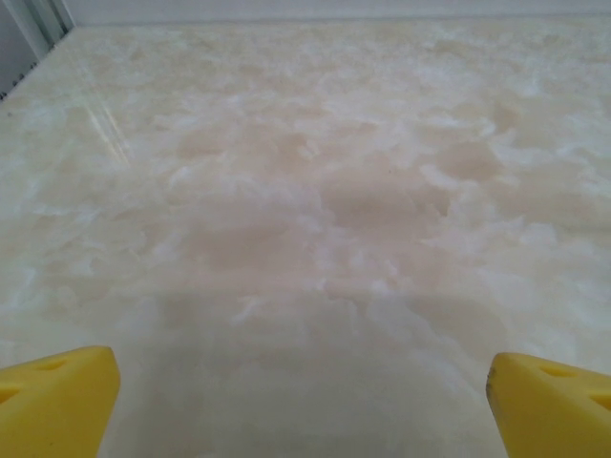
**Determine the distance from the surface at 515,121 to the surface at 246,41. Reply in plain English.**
Straight-line distance, the surface at 515,121 to the surface at 246,41: 23.5 centimeters.

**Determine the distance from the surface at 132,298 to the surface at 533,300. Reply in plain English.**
Straight-line distance, the surface at 132,298 to the surface at 533,300: 18.7 centimeters.

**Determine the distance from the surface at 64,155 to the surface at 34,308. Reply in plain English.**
Straight-line distance, the surface at 64,155 to the surface at 34,308: 11.9 centimeters.

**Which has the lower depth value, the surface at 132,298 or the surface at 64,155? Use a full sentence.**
When the surface at 132,298 and the surface at 64,155 are compared by distance to the camera, the closer is the surface at 132,298.

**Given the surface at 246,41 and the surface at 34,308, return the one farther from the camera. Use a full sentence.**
As for the surface at 246,41 and the surface at 34,308, the farther away is the surface at 246,41.

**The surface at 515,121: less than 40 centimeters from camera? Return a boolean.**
True

